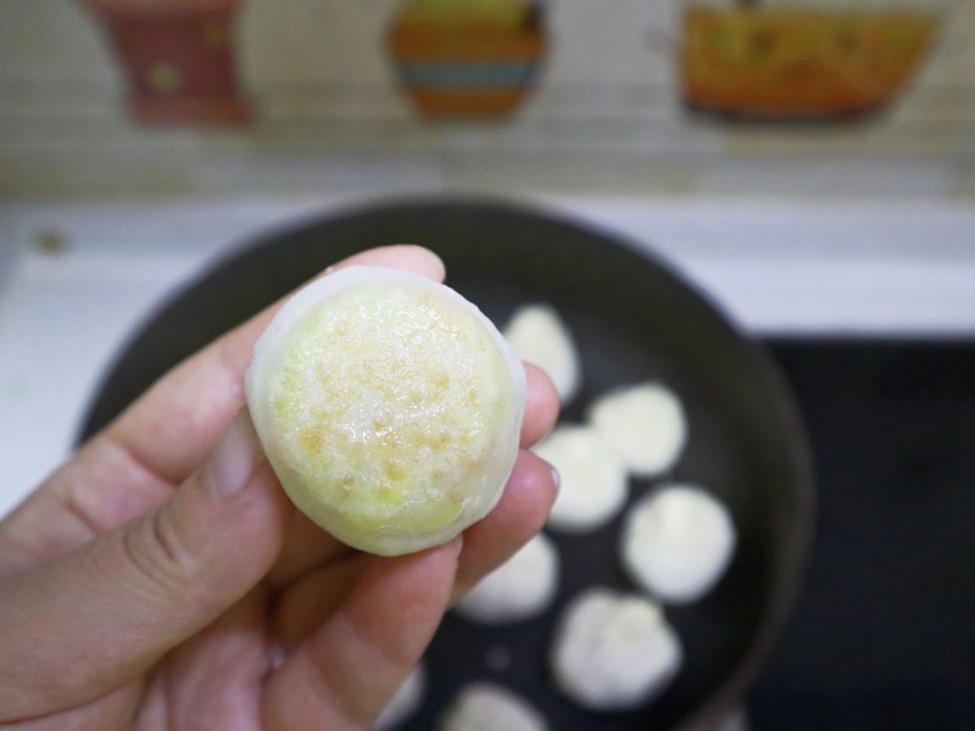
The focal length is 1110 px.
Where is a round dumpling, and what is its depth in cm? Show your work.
Position in the image: (388, 408)
Edges: (310, 284), (463, 528)
Span in pixels = sqrt((463 - 310)**2 + (528 - 284)**2) = 288 px
True span ~ 4.9 cm
Depth = focal length * true span / span in pixels = 1110 * 4.9 / 288 = 18.9 cm
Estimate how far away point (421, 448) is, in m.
0.186
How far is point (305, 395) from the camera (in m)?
0.187
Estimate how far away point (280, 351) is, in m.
0.190
